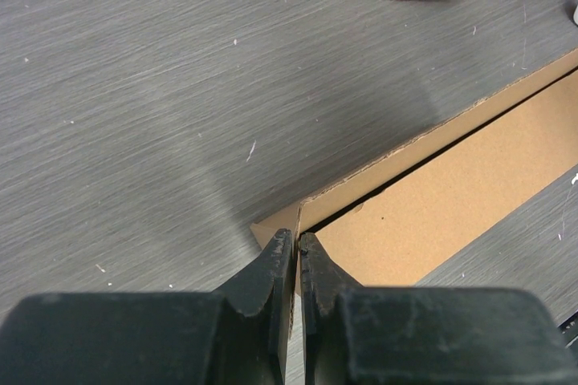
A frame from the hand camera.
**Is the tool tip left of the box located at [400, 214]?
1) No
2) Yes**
2

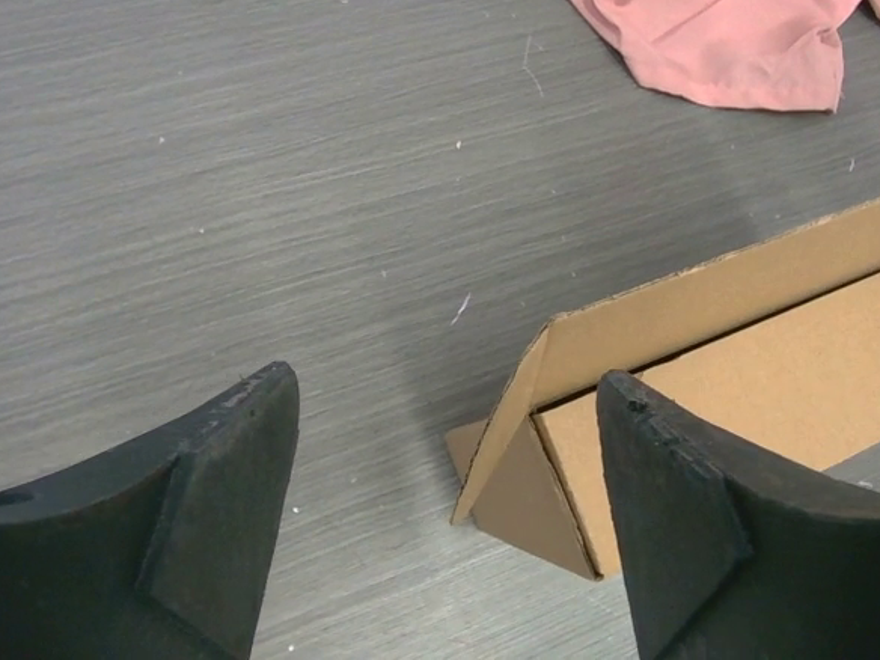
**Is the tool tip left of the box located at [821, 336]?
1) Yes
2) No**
1

